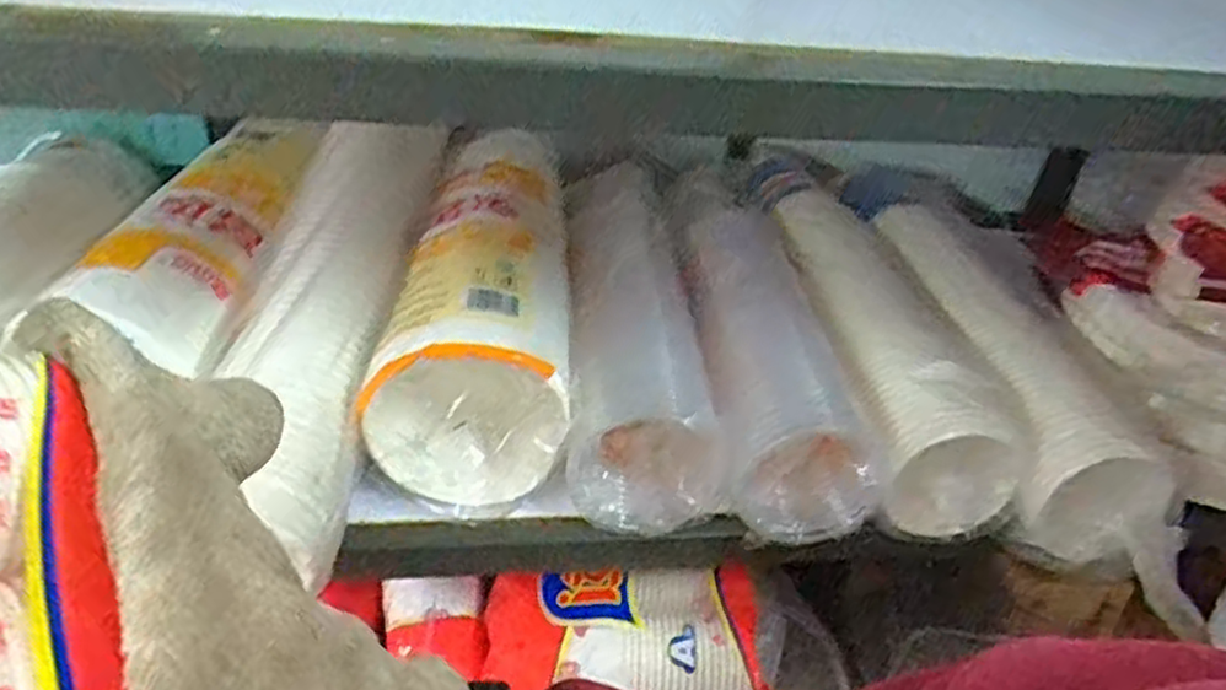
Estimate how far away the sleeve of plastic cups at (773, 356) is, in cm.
63.7
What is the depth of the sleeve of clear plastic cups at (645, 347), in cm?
61.3
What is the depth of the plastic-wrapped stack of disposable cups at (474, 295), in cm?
61.9
